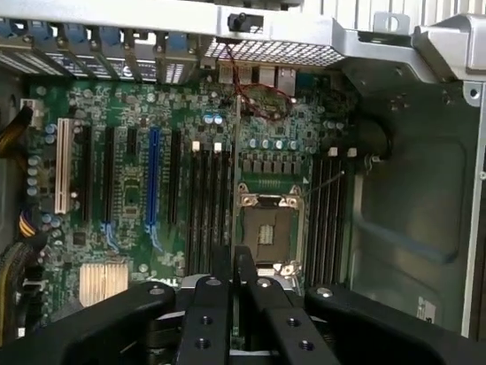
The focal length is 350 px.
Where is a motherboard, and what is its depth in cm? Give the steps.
Location: (148, 174)
Edge pixels: (27, 201), (309, 192)
Size in pixels = √((309 − 27)² + (201 − 192)²) = 282 px
True size ≈ 27.7 cm
Depth = focal length × true size ÷ size in pixels = 350 × 27.7 ÷ 282 = 34.4 cm
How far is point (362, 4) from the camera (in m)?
0.377
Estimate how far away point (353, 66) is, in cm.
26.8
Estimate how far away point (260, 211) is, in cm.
35.3
